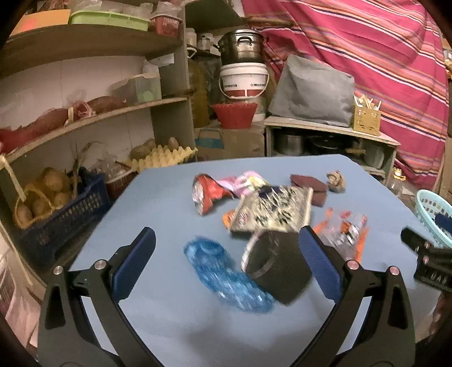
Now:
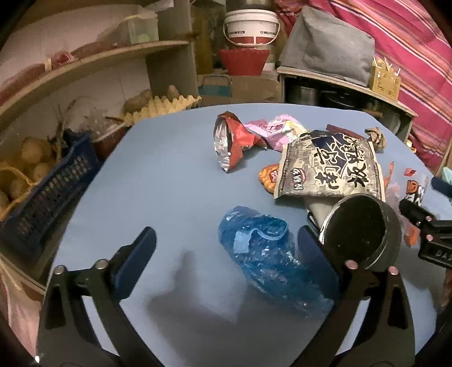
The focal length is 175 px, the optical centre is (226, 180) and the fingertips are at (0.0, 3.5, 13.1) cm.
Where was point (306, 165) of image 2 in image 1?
[249, 211]
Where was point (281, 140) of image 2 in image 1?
[244, 191]
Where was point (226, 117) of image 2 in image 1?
[201, 176]
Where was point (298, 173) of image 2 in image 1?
[243, 216]
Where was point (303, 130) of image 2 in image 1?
[261, 183]
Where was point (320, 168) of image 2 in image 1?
[257, 212]
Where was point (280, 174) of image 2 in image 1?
[234, 217]
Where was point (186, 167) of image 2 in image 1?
[174, 212]
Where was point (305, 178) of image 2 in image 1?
[247, 220]
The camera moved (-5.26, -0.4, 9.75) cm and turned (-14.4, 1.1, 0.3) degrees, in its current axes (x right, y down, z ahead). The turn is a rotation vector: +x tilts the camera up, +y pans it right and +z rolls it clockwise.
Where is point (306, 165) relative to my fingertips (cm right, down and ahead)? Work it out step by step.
Same point in image 1: (249, 211)
Lens distortion: too large to triangulate
Depth: about 16.6 cm
Right of the camera: about 8.3 cm
Down from the camera: about -1.5 cm
From the fingertips = (right, down, depth) - fingertips = (8.3, -1.5, 16.6) - (0.0, 3.5, 13.1) = (8.3, -5.0, 3.5) cm
Would the fingertips close on that exact spot? no
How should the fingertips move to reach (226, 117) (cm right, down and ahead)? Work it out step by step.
Same point in image 1: (201, 176)
Lens distortion: small
Corrected for the turn = (201, 176) rotated by (14.4, -1.1, -0.3) degrees = (196, 131)
Shift in x = 196 - 226 = -30 px
Pixels from centre = 196 - 226 = -30 px
Depth = (focal length * move right - pixels from centre * move ahead) / shift = (175 * (-5.26) - (-30) * 9.75) / (-30) = (-920.5 - (-292.5)) / (-30) = -628 / (-30) = 20.9 cm
Right of the camera: about 0.1 cm
Down from the camera: about -7.9 cm
From the fingertips = (right, down, depth) - fingertips = (0.1, -7.9, 20.9) - (0.0, 3.5, 13.1) = (0.1, -11.4, 7.8) cm
Would the fingertips close on that exact spot? no
